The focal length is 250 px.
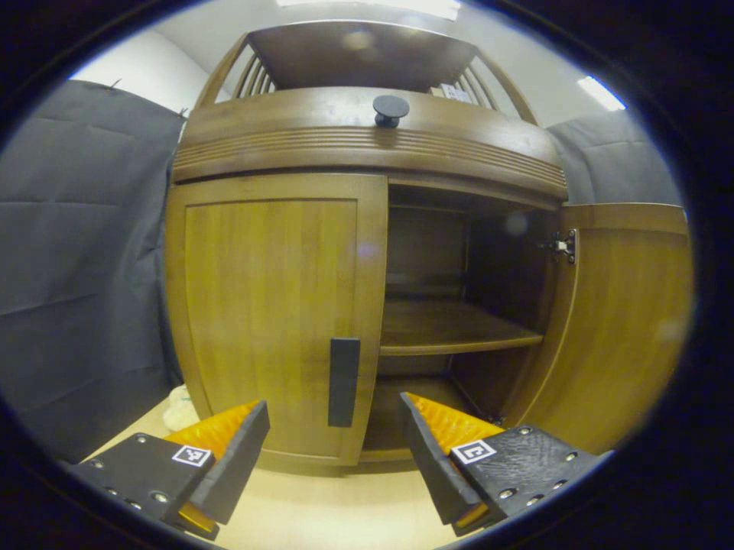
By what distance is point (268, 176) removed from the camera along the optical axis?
0.237m

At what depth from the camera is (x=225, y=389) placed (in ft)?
0.862

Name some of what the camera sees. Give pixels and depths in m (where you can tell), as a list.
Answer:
- dark round knob (391, 109)
- pale tabletop (324, 512)
- inner shelf (446, 328)
- shoe cabinet (362, 252)
- dark upright handle (343, 382): 0.277 m

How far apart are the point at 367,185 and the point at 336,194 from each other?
36 millimetres

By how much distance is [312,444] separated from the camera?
0.983 feet

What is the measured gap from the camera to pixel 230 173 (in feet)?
0.771

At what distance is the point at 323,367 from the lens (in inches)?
10.83

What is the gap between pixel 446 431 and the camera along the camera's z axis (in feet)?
0.325

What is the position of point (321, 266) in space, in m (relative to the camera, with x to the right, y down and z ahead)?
(-0.048, -0.011, 0.257)

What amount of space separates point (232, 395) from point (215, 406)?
0.153ft

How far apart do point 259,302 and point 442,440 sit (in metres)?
0.236

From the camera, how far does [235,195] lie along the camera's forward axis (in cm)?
23.3

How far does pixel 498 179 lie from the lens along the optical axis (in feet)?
0.889

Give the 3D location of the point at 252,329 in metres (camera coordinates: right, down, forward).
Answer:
(-0.132, 0.074, 0.257)

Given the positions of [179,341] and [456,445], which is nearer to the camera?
[456,445]

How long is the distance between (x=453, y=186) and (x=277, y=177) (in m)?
0.202

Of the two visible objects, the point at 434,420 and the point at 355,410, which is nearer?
the point at 434,420

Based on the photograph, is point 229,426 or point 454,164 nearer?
point 229,426
